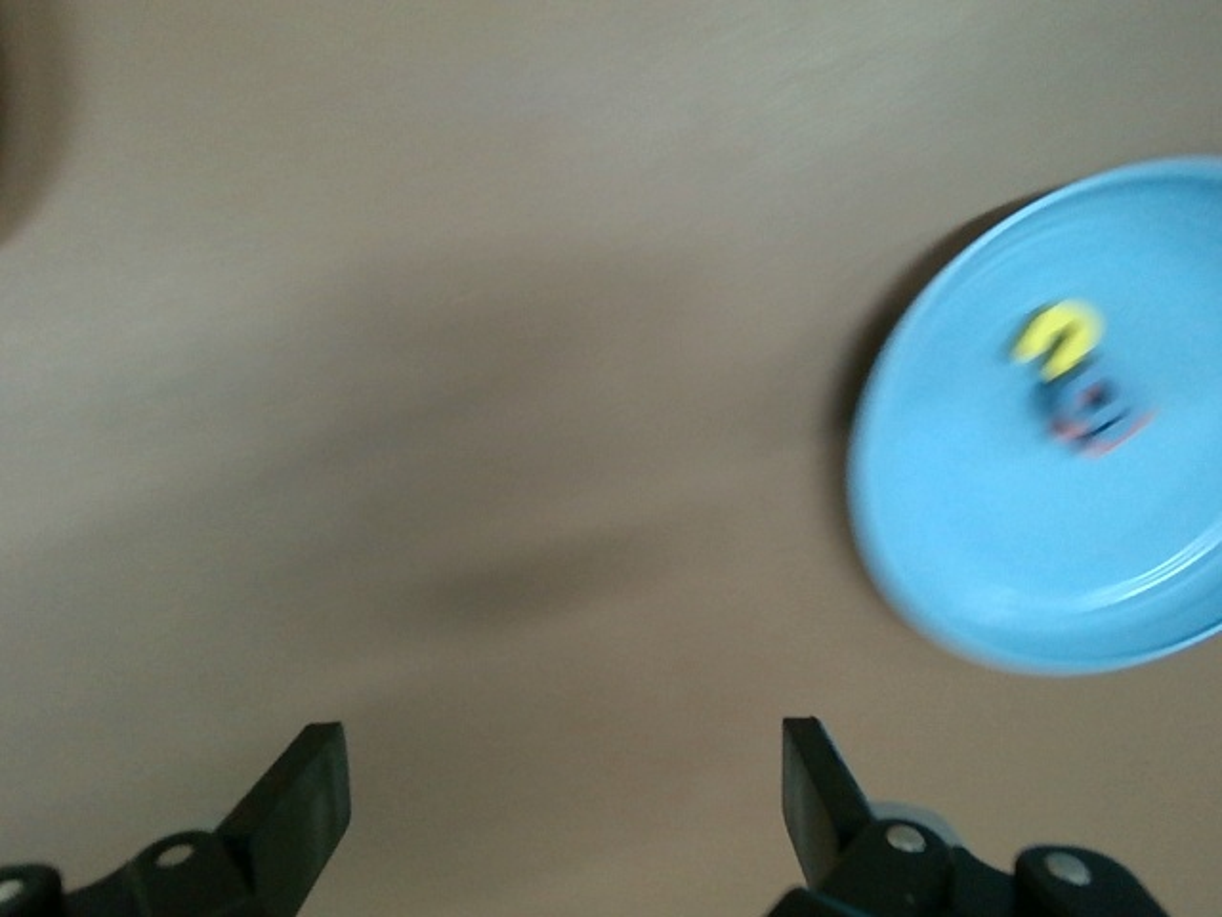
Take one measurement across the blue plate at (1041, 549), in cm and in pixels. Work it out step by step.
Physical span ≈ 18.7 cm
Opposite edges: (1034, 203), (1034, 671)
Span in the image = 671 - 203 = 468 px
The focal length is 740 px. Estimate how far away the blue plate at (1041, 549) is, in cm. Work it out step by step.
Depth = focal length · physical span / span in the image = 740 · 18.7 / 468 = 29.6 cm
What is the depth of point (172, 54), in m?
0.252
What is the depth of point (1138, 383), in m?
0.290
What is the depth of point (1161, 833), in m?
0.368
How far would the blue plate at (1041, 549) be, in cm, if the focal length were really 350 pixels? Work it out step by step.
Depth = focal length · physical span / span in the image = 350 · 18.7 / 468 = 14.0 cm
